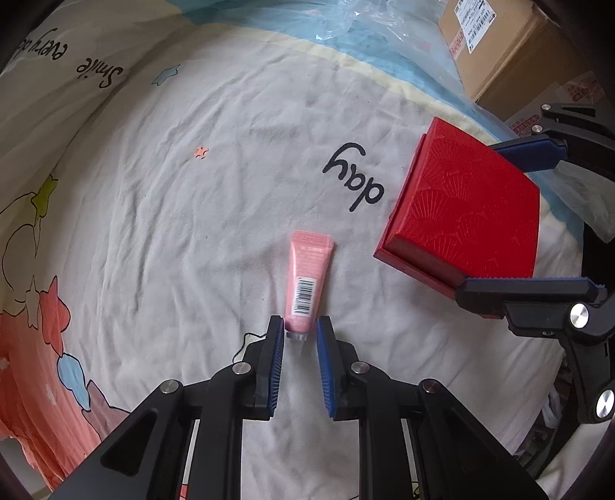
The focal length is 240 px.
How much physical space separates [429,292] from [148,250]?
0.212 metres

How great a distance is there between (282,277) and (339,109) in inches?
5.77

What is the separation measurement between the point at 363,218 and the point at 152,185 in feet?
0.560

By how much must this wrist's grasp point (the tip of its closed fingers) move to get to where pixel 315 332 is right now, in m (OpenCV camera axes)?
(0.011, 0.010, 0.017)

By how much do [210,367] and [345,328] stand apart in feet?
0.324

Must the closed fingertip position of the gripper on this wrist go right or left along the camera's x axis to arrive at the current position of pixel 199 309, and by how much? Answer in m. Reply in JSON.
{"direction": "left", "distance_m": 0.068}

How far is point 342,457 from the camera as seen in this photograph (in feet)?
0.453

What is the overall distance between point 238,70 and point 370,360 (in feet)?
0.937

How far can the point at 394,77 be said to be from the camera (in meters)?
0.173

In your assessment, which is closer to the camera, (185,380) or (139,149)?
(185,380)

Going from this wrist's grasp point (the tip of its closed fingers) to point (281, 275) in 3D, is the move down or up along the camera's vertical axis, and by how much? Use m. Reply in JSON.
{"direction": "up", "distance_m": 0.027}

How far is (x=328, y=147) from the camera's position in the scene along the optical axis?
16.4cm

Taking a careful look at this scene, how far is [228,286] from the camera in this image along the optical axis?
154mm

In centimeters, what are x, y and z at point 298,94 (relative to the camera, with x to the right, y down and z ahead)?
(0.0, -14.9, 17.0)

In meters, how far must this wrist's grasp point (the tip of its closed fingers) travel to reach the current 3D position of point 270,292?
0.033

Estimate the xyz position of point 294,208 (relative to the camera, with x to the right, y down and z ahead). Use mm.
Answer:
(-3, -37, 159)

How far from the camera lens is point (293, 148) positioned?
164 millimetres

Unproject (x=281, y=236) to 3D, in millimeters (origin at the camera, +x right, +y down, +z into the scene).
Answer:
(-11, -18, 157)

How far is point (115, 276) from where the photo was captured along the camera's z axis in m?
0.158

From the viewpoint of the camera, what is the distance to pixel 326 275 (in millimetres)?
154

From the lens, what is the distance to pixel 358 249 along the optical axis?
0.155 metres

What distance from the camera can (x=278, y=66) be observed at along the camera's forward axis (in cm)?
17.6

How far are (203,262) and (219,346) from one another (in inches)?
2.33
